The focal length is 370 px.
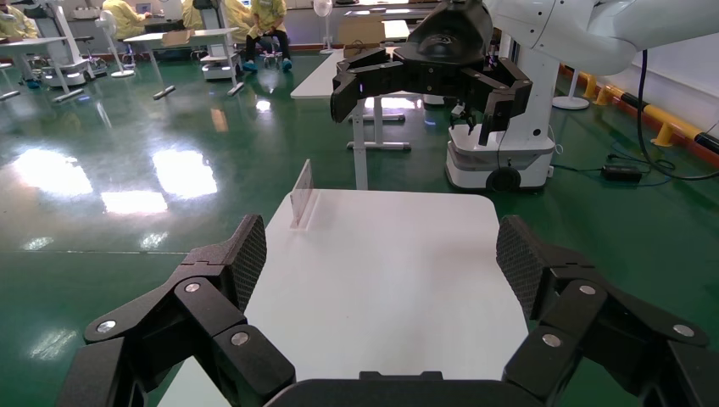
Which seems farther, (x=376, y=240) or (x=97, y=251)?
(x=97, y=251)

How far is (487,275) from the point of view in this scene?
0.776 m

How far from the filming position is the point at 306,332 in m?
0.646

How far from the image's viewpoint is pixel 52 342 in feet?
4.756

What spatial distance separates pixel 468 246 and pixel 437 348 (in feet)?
0.976

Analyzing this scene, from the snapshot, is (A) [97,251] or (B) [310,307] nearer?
(B) [310,307]

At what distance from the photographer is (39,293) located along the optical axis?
165.0 centimetres

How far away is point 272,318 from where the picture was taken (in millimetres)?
669

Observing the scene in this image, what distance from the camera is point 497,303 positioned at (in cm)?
71.5

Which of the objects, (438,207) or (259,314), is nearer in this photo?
(259,314)

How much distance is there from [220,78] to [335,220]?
13.389 ft

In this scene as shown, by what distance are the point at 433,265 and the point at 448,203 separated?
0.854 feet

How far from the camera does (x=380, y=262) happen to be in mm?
803

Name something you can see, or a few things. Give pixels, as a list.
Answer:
- small clear stand (300, 194)

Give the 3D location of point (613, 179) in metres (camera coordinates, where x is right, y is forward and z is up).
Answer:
(1.531, 2.213, 0.175)

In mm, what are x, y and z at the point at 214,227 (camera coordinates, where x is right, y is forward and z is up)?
(-818, 2060, -109)

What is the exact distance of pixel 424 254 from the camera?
828mm

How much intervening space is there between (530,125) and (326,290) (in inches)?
53.92
